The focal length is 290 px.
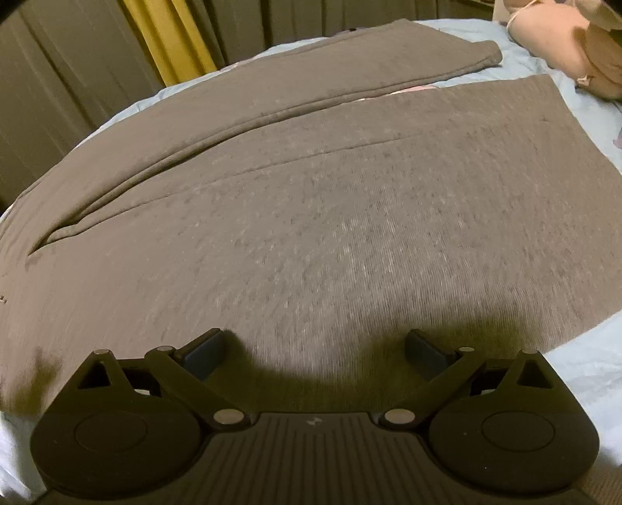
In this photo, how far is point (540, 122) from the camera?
0.17 m

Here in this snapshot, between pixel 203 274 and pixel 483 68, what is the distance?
358 millimetres

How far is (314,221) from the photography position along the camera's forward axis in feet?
0.58

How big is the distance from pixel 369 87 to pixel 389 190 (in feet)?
0.45

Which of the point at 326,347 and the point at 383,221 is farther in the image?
the point at 383,221

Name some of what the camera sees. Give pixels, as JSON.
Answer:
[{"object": "sheet", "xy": [583, 373]}, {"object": "pink plush toy", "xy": [564, 43]}]

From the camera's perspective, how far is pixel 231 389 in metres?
0.13

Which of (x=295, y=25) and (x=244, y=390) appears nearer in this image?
(x=244, y=390)

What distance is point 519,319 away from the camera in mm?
118

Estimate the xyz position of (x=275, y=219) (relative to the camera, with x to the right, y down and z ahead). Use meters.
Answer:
(-0.024, -0.029, 0.183)

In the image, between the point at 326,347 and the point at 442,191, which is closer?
the point at 326,347

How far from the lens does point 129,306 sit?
17.2 cm

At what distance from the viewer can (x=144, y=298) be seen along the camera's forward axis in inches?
6.77

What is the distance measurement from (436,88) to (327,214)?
0.582 feet

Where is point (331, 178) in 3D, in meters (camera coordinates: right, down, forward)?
(0.013, -0.059, 0.192)

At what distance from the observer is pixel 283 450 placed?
0.05 m

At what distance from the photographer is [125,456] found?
0.04 metres

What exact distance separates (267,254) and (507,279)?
0.14 m
